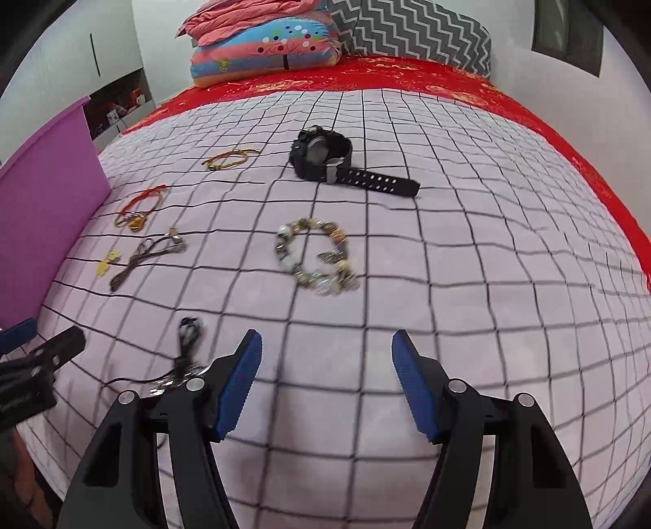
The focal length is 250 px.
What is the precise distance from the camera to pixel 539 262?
0.543ft

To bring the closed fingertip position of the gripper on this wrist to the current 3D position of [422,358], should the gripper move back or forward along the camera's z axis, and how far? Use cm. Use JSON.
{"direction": "back", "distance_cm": 3.9}

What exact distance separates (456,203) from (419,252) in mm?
83

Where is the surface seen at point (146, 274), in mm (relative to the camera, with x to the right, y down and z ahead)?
(-164, -2, 183)

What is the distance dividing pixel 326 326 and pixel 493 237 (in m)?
0.165

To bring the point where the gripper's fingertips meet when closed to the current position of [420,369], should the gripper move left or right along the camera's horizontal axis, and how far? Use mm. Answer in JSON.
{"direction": "right", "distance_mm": 34}

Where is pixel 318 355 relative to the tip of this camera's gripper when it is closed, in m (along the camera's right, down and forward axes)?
(-0.006, 0.009, 0.011)

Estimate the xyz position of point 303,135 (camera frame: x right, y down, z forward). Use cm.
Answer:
(-2.4, -14.6, 22.6)

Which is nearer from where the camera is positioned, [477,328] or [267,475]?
[267,475]

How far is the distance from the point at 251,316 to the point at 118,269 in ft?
0.562

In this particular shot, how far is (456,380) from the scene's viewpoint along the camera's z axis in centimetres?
7.4

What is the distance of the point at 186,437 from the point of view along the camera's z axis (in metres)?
0.050

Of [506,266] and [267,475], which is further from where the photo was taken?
[506,266]

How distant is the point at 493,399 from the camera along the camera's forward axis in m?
0.066

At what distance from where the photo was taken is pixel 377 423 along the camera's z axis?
0.116 metres

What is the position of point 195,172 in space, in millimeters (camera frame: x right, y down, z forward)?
(-172, -137, 274)

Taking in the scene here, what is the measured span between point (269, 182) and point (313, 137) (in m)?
0.067

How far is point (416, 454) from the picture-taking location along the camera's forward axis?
0.339 feet

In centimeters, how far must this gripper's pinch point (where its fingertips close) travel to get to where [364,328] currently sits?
3.0

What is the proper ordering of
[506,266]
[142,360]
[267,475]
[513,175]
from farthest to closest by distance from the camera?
[513,175] > [506,266] > [142,360] > [267,475]

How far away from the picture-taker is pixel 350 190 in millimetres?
228

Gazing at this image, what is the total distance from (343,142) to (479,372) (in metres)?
0.250

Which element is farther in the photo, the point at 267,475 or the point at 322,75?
the point at 322,75

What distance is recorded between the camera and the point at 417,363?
3.46 inches

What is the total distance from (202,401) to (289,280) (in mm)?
113

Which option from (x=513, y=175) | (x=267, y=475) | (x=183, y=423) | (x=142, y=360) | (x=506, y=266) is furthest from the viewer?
(x=513, y=175)

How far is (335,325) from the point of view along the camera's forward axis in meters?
0.151
